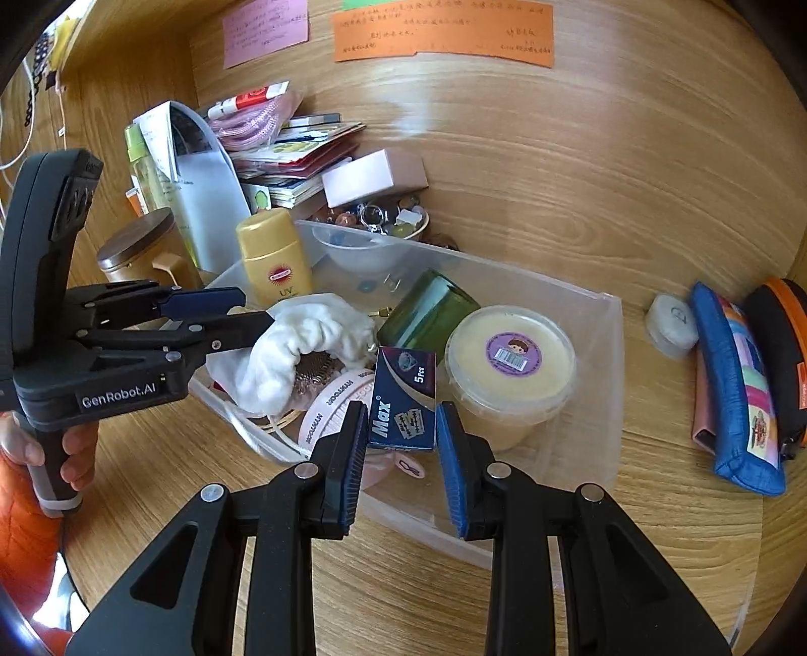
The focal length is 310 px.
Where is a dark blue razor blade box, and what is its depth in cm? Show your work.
Pixel: (404, 404)
Endpoints: (372, 397), (434, 400)
Size in pixels = √((434 - 372)² + (400 - 397)²) = 62 px
True size ≈ 2.6 cm
Depth = focal length · true size / size in pixels = 310 · 2.6 / 62 = 13.0 cm
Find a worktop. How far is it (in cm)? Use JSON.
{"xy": [555, 202], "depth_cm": 24.4}
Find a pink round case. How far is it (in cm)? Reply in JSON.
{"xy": [333, 404], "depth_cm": 13.4}
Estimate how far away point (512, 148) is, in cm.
22.8
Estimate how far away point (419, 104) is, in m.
0.233
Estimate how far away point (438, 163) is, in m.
0.270
